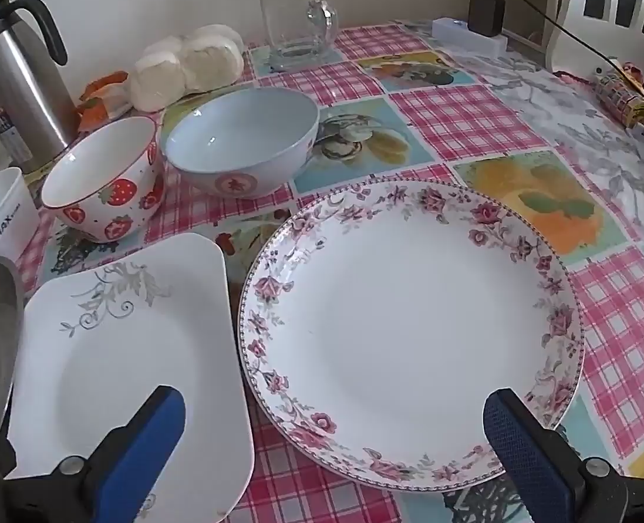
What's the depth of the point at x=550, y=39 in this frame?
Approximately 370 mm
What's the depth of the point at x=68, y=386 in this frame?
Approximately 182 mm
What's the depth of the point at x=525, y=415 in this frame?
Approximately 78 mm
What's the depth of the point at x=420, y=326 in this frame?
Approximately 192 mm
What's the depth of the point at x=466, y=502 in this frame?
Approximately 131 mm
